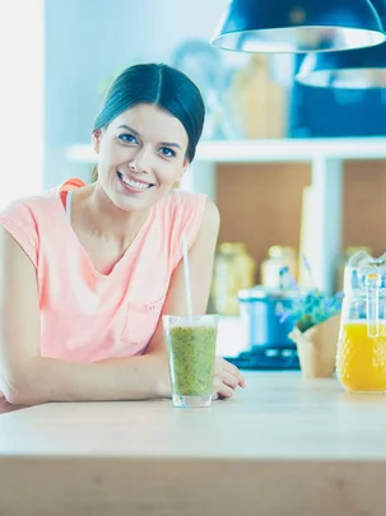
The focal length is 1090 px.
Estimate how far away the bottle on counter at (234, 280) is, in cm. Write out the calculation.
Edge pixels: (237, 242), (230, 315)
Real size ≈ 31.0 cm
Size in the image = √((237 − 230)² + (315 − 242)²) = 73 px
Depth = focal length × real size / size in the image = 1090 × 31.0 / 73 = 462.9 cm
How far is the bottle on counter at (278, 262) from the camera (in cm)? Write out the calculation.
Edge pixels: (277, 245), (277, 288)
Real size ≈ 17.6 cm
Size in the image = 288 − 245 = 43 px
Depth = focal length × real size / size in the image = 1090 × 17.6 / 43 = 446.1 cm
